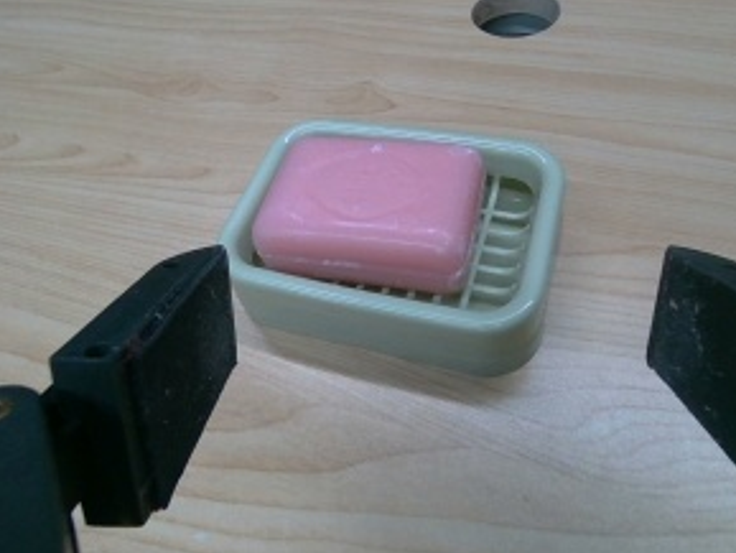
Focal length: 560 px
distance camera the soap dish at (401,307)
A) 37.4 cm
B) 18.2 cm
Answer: B
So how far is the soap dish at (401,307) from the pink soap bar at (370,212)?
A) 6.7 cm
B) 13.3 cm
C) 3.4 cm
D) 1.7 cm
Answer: C
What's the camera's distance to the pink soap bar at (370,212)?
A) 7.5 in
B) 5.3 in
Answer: A
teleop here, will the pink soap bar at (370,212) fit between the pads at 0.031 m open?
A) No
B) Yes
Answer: A
